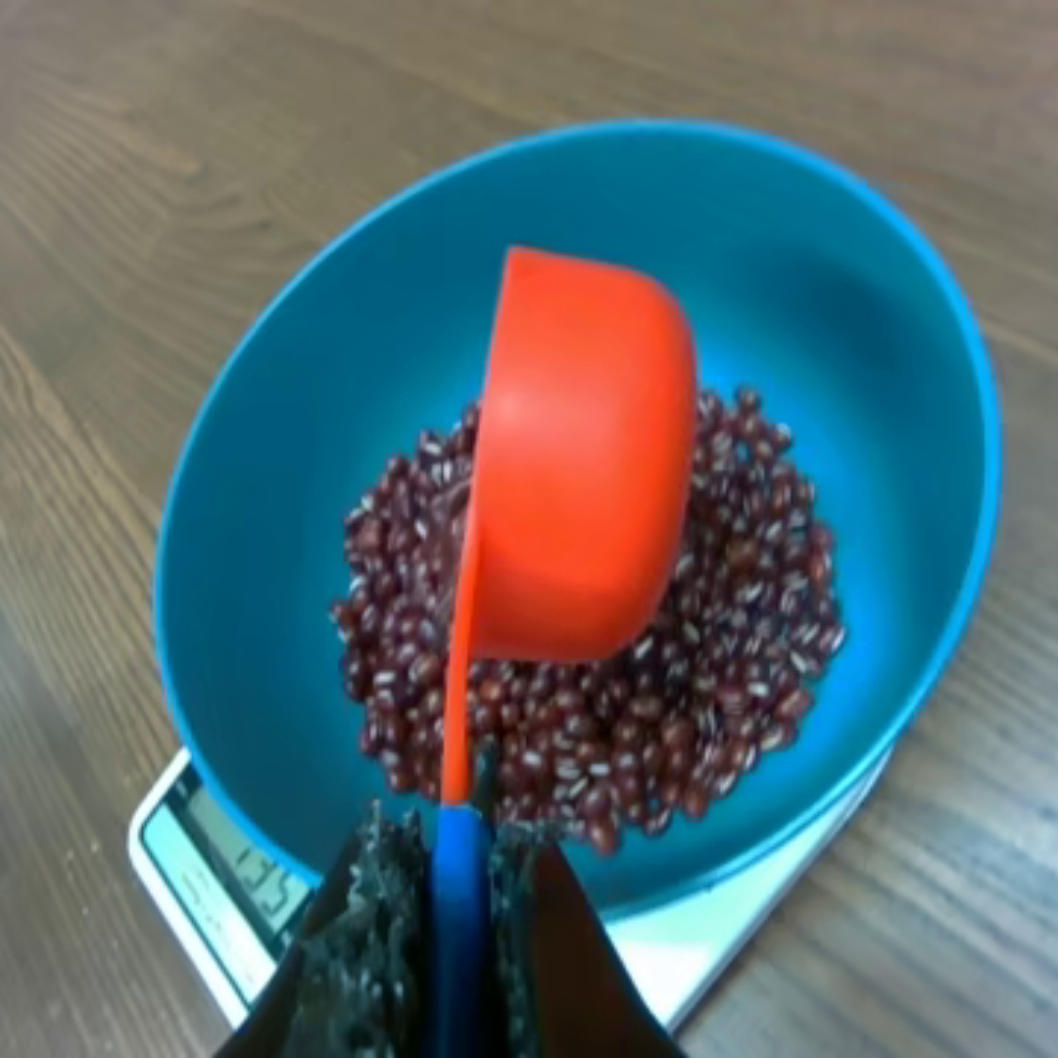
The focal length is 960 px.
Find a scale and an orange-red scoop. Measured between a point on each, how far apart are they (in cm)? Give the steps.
Scale: pixel (233, 900), depth ~ 26.5 cm
Orange-red scoop: pixel (592, 377), depth ~ 13.9 cm
Gap across the image ~ 15.2 cm
Depth gap = 26.5 - 13.9 = 12.6 cm
Distance = sqrt(gap across the image**2 + depth gap**2) = sqrt(15.2**2 + 12.6**2) = 19.7 cm
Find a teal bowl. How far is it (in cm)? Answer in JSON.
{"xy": [815, 289], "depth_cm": 20.3}
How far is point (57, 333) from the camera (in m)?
0.445
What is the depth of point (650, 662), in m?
0.209
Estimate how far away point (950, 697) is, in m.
0.232
